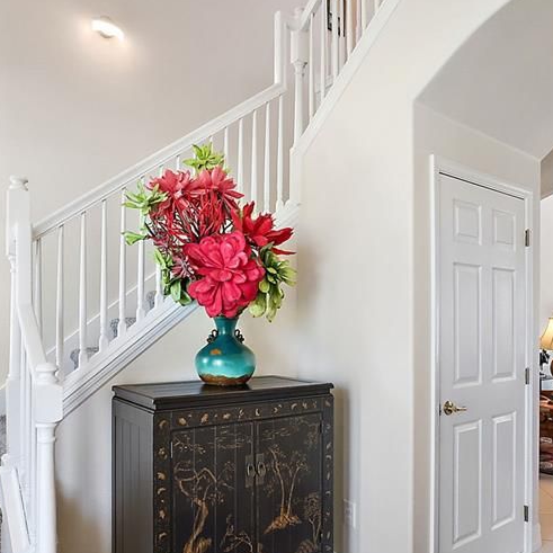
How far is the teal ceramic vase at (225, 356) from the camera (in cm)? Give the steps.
Endpoints: (224, 316), (224, 387)
Real size ≈ 30.4 cm
Size in pixels = 387 - 316 = 71 px
Focal length ≈ 490 px
Distance = focal length · real size / size in pixels = 490 · 30.4 / 71 = 209.8 cm
